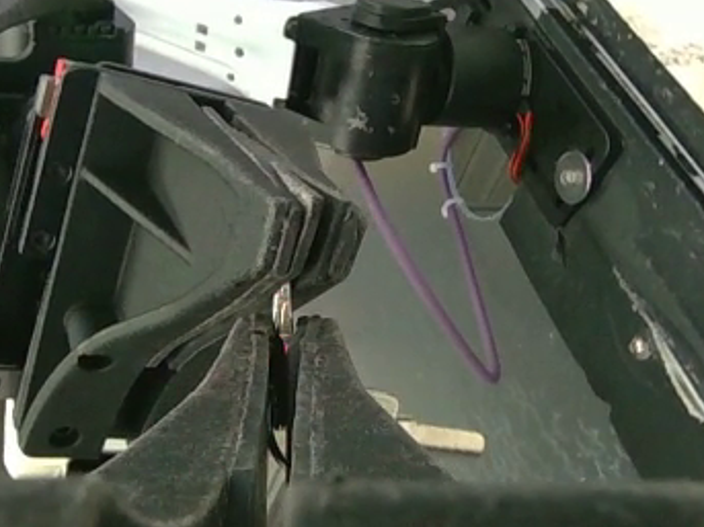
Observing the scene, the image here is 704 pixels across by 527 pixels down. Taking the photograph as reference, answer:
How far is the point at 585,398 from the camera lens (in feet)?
1.52

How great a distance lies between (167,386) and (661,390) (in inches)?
11.47

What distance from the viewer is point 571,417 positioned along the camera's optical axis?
475mm

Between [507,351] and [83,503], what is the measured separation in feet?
1.68

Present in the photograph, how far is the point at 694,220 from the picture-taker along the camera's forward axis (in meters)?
0.39

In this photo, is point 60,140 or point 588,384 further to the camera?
point 588,384

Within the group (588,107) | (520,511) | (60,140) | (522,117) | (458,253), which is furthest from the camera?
(458,253)

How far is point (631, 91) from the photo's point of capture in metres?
0.43

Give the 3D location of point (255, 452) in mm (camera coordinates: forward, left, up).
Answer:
(85, 10, -20)

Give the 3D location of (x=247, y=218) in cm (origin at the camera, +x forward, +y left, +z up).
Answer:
(14.1, 1.8, 0.8)

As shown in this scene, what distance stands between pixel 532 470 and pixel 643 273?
159mm

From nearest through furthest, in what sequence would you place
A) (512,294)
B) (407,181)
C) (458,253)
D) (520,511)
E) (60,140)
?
(520,511) < (60,140) < (512,294) < (458,253) < (407,181)

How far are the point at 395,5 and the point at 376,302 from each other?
0.34 metres

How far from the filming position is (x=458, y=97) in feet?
1.51

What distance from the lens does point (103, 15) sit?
31.7 centimetres

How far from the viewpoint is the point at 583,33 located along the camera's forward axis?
0.46 metres

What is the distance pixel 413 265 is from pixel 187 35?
26.6 cm

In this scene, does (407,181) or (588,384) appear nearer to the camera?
(588,384)

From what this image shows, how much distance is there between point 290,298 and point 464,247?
1.433 ft

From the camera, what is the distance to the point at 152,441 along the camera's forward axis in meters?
0.09

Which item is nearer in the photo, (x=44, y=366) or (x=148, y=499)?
(x=148, y=499)

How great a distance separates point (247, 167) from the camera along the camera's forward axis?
0.481ft

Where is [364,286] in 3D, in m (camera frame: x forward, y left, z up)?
(0.739, -0.011, -0.020)
